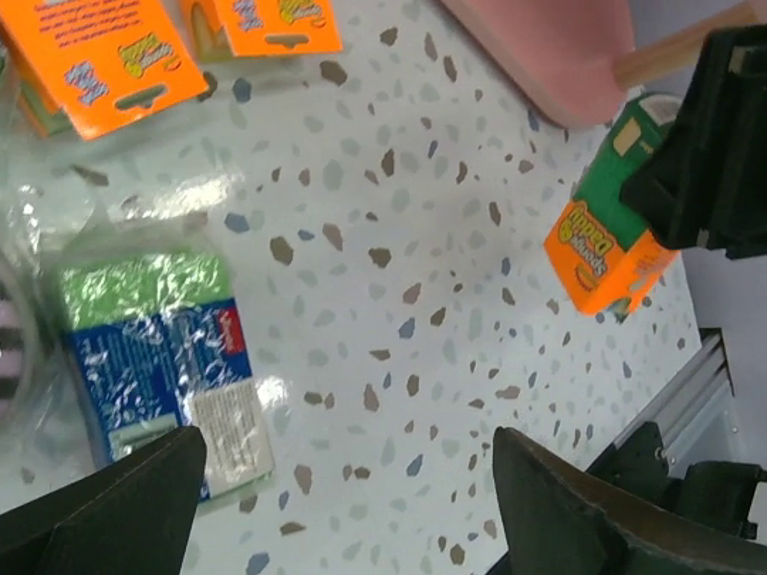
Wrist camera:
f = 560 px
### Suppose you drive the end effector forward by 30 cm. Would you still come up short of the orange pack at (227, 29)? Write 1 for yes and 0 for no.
0

